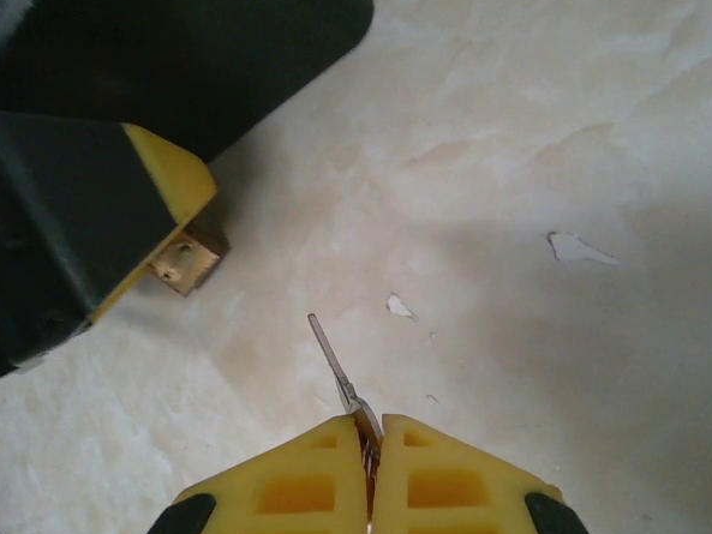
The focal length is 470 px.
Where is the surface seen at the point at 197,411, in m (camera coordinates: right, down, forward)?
(-0.067, 0.061, 0.201)

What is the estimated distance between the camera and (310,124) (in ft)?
0.578

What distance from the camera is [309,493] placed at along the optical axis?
73 mm

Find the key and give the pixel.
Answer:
(334, 361)

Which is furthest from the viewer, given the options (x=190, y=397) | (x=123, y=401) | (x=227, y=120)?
(x=123, y=401)

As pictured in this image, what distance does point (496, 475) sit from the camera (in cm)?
6.8

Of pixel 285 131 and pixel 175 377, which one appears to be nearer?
pixel 285 131

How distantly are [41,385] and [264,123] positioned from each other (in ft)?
0.817

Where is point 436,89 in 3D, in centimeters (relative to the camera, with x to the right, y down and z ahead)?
(2.4, -5.4, 14.3)

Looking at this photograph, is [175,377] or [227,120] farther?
[175,377]

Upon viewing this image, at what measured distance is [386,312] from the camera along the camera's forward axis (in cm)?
14.6

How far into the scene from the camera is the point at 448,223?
0.445ft

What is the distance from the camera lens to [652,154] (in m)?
0.105

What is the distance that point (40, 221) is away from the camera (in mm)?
131

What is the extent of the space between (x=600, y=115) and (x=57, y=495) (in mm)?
336

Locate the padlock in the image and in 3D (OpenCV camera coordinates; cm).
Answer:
[191,265], at (-6.8, -0.1, 19.5)

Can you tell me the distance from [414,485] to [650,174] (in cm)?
8.5

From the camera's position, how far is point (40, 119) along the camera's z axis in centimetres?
13.5

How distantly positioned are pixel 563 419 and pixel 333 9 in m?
0.136
